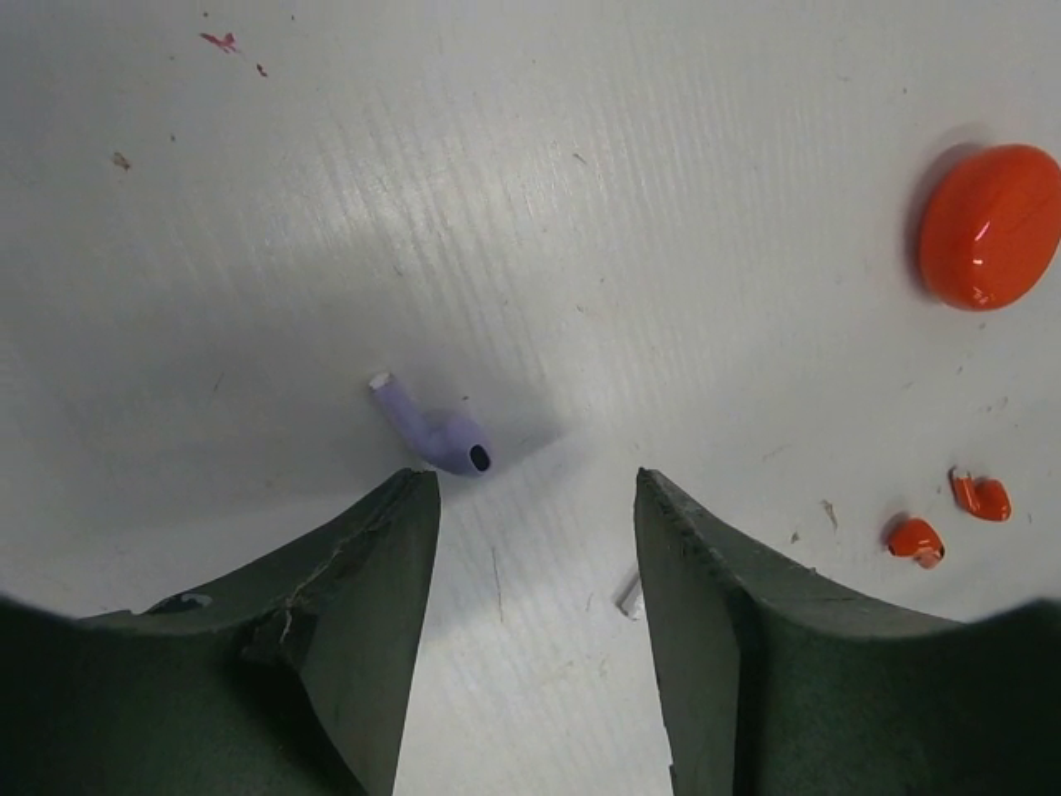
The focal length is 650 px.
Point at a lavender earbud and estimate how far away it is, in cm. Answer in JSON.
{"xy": [435, 435], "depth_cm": 15.2}
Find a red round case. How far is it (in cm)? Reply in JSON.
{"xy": [990, 223], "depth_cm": 18.5}
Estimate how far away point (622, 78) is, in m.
0.15
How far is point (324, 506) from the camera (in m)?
0.15
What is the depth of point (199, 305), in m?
0.12
